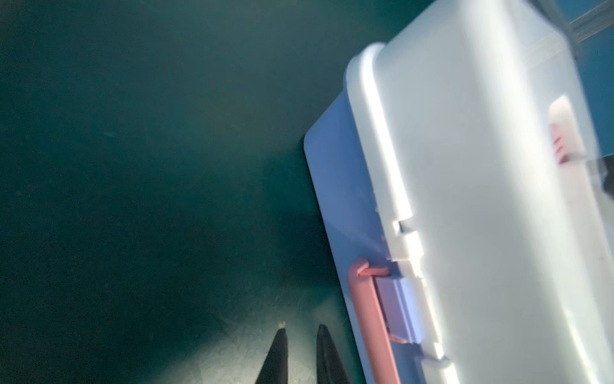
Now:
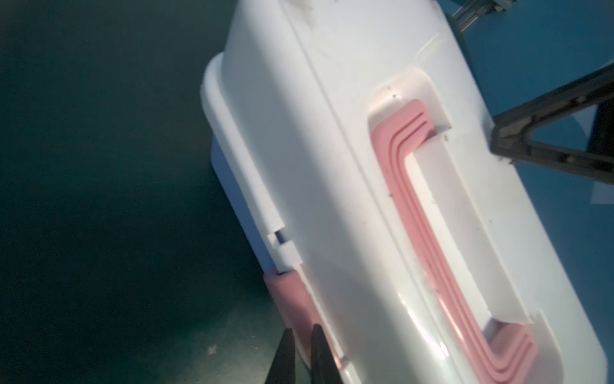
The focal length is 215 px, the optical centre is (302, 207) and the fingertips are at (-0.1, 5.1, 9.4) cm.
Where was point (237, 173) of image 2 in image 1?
[371, 157]
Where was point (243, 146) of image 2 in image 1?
[387, 134]
